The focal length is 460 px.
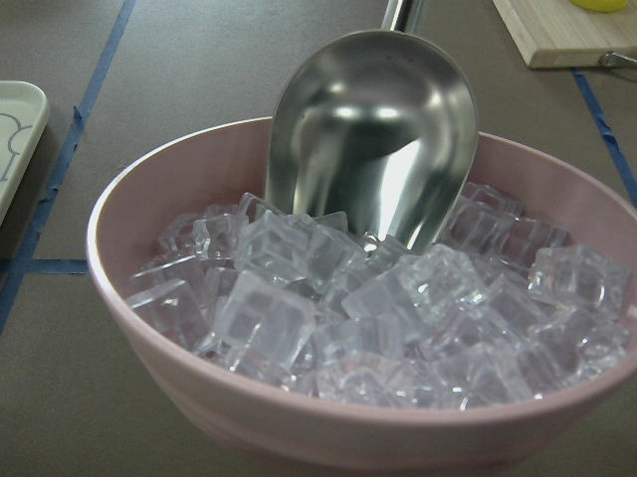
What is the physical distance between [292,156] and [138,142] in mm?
173

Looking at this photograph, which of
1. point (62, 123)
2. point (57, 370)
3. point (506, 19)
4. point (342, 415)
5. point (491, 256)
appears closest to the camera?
point (342, 415)

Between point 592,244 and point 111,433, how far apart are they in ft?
0.774

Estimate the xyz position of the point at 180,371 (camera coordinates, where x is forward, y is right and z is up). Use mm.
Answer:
(127, -38, -36)

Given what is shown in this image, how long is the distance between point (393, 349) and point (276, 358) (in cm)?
3.9

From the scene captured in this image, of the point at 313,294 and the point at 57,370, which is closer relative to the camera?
the point at 313,294

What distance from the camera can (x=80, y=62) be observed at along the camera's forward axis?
38.2 cm

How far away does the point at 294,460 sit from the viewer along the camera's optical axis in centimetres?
13.5

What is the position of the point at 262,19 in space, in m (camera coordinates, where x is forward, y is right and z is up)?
(0.424, -0.052, 0.204)

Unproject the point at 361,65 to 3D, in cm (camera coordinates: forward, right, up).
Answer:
(19.1, 1.8, 7.3)

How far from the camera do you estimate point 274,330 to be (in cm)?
15.9

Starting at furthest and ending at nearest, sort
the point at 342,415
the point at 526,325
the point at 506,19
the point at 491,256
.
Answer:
the point at 506,19, the point at 491,256, the point at 526,325, the point at 342,415

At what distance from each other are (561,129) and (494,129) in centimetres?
5.4

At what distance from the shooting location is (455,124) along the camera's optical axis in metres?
0.195

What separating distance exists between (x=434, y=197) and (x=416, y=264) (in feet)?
0.120

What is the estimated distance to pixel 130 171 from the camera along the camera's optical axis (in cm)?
19.4

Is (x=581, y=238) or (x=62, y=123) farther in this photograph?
(x=62, y=123)

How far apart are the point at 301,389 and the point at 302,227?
66 mm

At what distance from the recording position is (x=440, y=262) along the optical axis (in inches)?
6.88

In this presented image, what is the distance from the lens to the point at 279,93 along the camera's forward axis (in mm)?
368

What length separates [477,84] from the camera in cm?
38.2

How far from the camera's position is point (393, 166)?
0.647 feet
